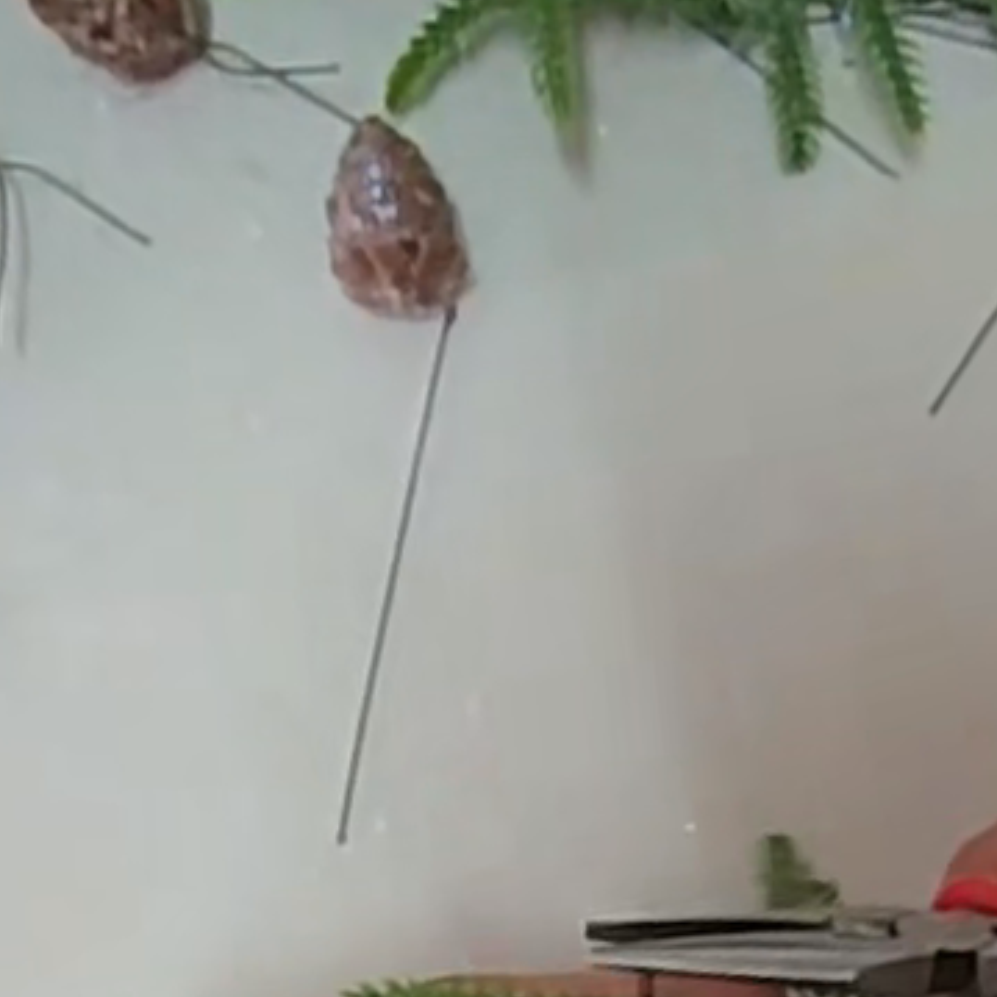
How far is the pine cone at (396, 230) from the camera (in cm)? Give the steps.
Opposite edges: (367, 116), (414, 320)
True span ≈ 3.7 cm
Apparent span = √((414 − 367)² + (320 − 116)²) = 209 px
Focal length ≈ 1810 px
Distance from the camera = focal length × true span / apparent span = 1810 × 3.7 / 209 = 32.0 cm
